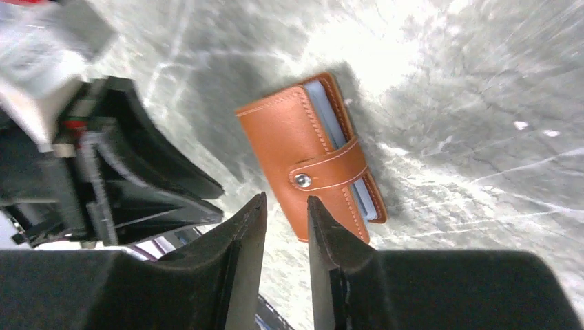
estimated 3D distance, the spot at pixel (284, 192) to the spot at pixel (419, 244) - 0.094m.
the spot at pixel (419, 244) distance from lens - 0.192m.
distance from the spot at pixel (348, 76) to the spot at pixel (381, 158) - 0.051m.
